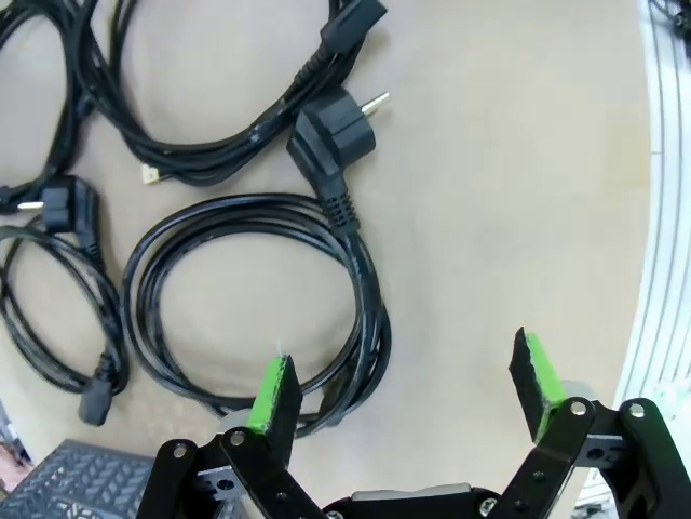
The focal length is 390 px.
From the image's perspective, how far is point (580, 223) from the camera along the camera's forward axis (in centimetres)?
20.4

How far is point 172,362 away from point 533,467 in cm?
23.2

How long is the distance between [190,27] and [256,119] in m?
0.08

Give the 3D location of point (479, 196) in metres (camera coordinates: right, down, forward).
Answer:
(0.073, -0.038, 0.204)

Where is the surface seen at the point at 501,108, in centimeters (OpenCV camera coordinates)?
(8.4, -8.5, 18.9)

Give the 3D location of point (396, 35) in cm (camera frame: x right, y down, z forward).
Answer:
(2.6, -12.2, 18.2)

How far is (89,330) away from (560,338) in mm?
335

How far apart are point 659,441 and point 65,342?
1.179ft

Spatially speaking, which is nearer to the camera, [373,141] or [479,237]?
[373,141]

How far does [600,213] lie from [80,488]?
0.43 meters

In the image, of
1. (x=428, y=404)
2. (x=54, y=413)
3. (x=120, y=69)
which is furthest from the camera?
(x=54, y=413)

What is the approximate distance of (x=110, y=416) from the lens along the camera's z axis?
274 mm

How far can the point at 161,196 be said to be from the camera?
0.707 ft

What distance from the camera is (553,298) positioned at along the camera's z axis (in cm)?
21.9

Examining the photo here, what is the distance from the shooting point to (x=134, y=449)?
0.28 meters

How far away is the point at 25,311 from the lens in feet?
0.82

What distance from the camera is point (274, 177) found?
209 millimetres

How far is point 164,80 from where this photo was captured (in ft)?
0.64

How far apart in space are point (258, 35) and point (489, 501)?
22.5 cm

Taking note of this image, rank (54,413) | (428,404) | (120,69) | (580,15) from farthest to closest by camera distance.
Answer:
(54,413), (428,404), (120,69), (580,15)

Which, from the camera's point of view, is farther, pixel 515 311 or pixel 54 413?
pixel 54 413

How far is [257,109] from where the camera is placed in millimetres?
198
